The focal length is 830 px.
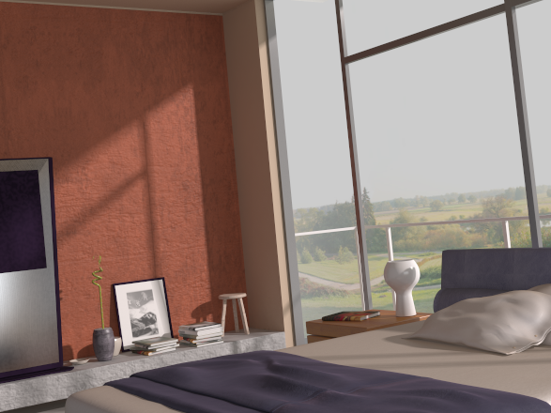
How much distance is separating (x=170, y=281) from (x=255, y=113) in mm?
1626

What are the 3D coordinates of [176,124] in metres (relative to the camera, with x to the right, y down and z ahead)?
(-0.88, -0.72, 7.33)

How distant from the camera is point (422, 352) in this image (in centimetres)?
388

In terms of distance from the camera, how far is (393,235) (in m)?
23.8

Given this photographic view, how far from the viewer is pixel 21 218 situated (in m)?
6.16

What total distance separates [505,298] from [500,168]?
66.3 ft

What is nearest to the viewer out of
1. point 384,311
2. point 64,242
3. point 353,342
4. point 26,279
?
point 353,342

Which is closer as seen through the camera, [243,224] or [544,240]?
[243,224]

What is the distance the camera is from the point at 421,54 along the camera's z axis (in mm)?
23671

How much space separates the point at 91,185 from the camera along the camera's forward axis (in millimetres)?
6889

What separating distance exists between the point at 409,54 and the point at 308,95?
3.15 meters

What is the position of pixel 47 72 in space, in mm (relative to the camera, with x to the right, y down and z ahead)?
(-1848, -1085, 6737)

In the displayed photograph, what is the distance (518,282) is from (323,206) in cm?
1954

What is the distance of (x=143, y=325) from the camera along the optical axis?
6.99m

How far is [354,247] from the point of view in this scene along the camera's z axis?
23.9 meters

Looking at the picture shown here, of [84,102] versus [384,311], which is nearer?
[384,311]

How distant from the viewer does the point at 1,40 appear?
21.5ft

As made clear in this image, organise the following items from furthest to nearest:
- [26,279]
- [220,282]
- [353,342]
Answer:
[220,282], [26,279], [353,342]

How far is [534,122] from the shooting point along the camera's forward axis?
23.3 m

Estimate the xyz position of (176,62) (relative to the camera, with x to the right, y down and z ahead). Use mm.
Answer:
(-877, -1283, 7365)

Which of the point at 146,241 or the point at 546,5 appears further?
the point at 546,5

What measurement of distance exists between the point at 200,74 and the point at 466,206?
56.4 feet

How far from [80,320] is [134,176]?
1256mm
